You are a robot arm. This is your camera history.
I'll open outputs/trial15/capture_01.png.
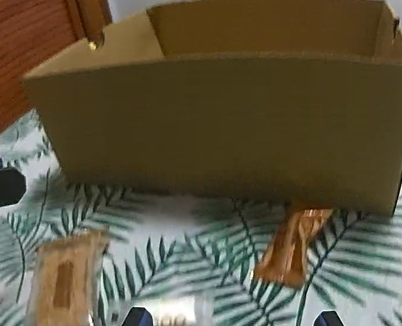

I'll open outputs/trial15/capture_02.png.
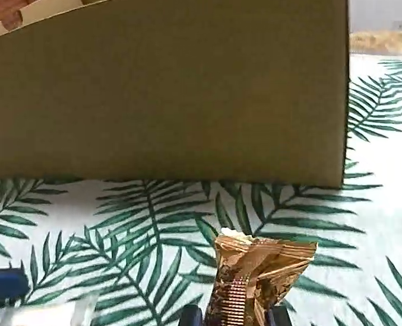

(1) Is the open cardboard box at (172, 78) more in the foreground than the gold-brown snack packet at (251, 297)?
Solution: No
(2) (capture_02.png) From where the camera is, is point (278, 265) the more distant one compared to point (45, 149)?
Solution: No
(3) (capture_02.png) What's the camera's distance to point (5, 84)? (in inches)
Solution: Looks like 8.6 inches.
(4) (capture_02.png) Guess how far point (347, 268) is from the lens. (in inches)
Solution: 6.3 inches from the camera.
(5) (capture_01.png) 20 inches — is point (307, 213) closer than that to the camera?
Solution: Yes
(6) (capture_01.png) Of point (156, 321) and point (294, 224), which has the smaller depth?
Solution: Point (156, 321), it seems.
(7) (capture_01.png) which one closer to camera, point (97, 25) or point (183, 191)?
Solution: Point (183, 191) is closest.
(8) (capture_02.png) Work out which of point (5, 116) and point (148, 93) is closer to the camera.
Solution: Point (148, 93) is closer.
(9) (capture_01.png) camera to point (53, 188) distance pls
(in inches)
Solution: 14.3 inches or so.
